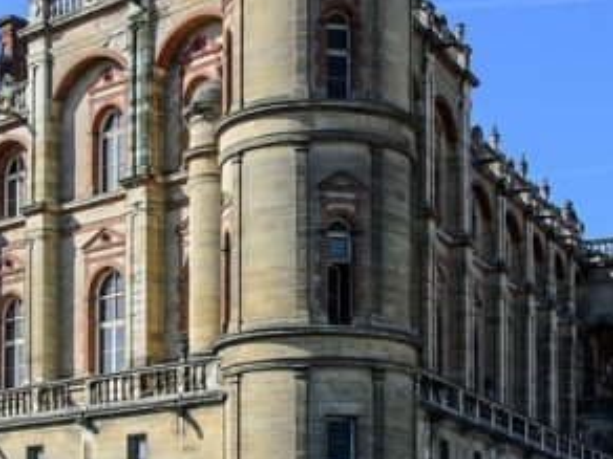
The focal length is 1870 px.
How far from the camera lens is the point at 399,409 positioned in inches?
1773

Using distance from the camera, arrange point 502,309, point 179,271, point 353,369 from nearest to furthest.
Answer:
1. point 353,369
2. point 179,271
3. point 502,309

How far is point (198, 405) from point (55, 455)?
19.9 ft

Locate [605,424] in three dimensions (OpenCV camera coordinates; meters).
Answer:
(12.37, 8.08, 77.80)

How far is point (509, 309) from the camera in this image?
6785cm

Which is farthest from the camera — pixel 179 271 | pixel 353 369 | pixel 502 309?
pixel 502 309

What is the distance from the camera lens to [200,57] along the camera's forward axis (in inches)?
2084

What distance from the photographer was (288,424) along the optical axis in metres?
43.7

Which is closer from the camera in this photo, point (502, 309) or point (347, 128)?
point (347, 128)

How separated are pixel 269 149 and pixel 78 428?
395 inches

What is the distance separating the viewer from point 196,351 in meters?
49.4

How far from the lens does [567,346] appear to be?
3014 inches

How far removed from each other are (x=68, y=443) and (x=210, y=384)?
18.9 feet

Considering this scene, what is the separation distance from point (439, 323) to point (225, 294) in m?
12.6

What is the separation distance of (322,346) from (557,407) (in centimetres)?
3111

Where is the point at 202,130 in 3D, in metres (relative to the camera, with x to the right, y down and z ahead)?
(-2.84, -2.70, 50.94)

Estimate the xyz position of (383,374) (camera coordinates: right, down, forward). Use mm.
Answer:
(1828, 3461, 44695)

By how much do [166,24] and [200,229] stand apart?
670 cm

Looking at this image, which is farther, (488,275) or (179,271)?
(488,275)

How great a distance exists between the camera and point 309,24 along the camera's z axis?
150 feet

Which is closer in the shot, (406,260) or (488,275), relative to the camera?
(406,260)

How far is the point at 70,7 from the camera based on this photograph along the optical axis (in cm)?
5687

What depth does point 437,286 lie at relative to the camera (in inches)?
2292
